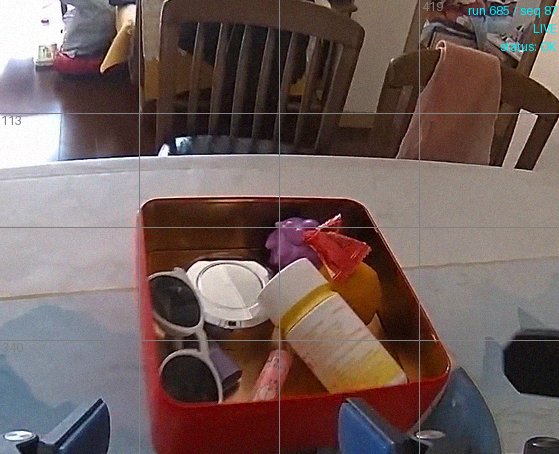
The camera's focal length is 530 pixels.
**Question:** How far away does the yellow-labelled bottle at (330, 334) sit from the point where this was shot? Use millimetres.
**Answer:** Its depth is about 315 mm.

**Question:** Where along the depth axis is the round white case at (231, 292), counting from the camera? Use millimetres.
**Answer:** Somewhere near 368 mm.

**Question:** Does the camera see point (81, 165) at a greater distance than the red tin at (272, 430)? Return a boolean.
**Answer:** true

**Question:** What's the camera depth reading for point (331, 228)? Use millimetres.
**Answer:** 385 mm from the camera.

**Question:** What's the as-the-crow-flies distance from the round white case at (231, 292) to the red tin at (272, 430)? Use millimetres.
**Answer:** Looks like 112 mm.

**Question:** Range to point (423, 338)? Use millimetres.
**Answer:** Approximately 341 mm.

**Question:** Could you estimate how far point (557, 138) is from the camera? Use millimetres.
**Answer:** Its depth is about 1137 mm.

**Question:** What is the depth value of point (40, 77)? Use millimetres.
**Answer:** Around 2379 mm.

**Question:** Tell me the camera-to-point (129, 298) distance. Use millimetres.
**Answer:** Its depth is about 385 mm.

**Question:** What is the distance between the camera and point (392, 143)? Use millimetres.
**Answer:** It's 1099 mm away.

